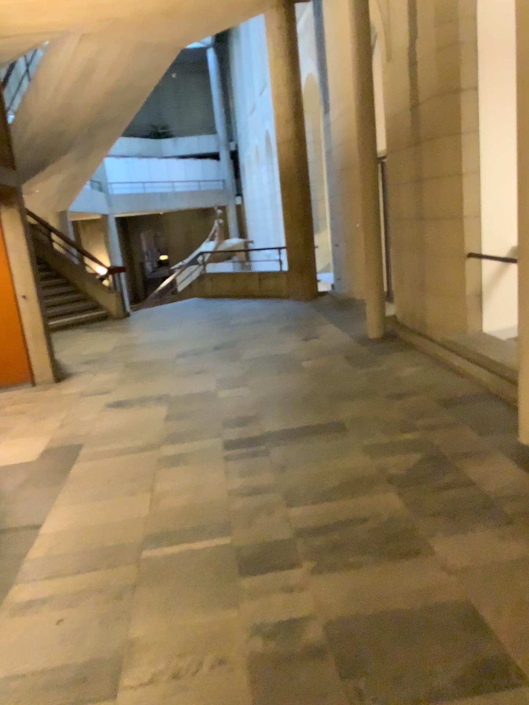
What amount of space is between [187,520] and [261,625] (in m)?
0.97

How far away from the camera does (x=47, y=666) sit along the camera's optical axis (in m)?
2.17

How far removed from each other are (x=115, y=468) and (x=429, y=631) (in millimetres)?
2406

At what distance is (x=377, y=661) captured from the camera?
2.03 meters

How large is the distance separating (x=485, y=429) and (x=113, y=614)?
8.73ft

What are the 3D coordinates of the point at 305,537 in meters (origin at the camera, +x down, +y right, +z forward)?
(0.95, 0.21, 2.86)

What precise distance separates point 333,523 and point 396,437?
3.83 feet

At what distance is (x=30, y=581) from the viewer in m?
2.75

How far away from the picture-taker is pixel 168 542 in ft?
9.64

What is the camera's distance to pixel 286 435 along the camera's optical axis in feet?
13.7

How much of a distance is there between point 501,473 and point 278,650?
1.78 meters

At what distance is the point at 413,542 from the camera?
2709 mm

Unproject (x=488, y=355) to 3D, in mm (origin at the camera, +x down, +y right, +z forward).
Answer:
(90, 1922, 4969)

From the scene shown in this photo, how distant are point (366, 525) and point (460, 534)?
0.44m

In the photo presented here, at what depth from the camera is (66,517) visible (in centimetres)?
332

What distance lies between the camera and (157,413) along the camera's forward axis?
4965 mm

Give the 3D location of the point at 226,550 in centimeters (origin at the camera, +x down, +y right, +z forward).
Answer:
(100, -18, 281)

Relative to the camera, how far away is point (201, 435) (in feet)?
14.3
